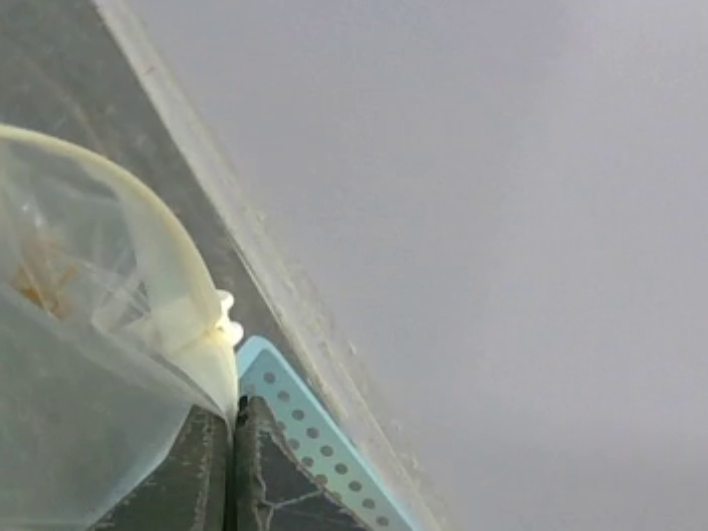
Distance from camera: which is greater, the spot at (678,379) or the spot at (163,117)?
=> Of the spot at (678,379) and the spot at (163,117), the more remote from the camera is the spot at (163,117).
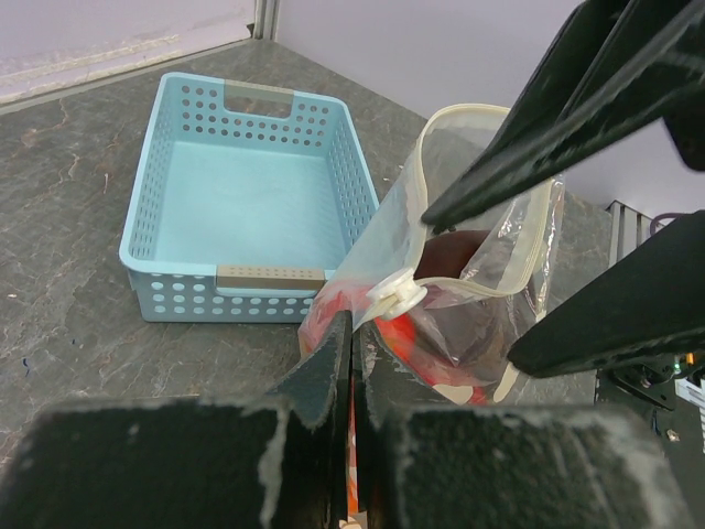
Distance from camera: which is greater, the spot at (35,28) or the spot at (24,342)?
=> Of the spot at (35,28) and the spot at (24,342), the more remote from the camera is the spot at (35,28).
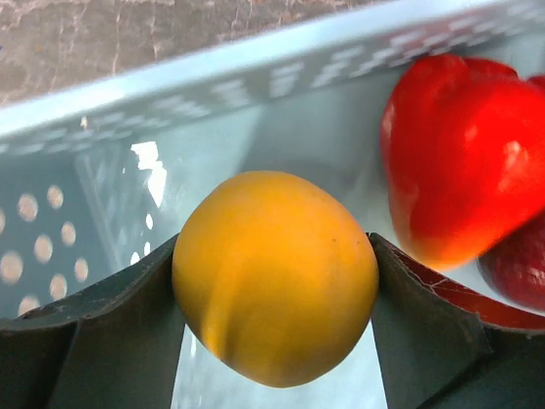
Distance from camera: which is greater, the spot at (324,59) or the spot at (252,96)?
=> Of the spot at (324,59) and the spot at (252,96), the more remote from the camera is the spot at (252,96).
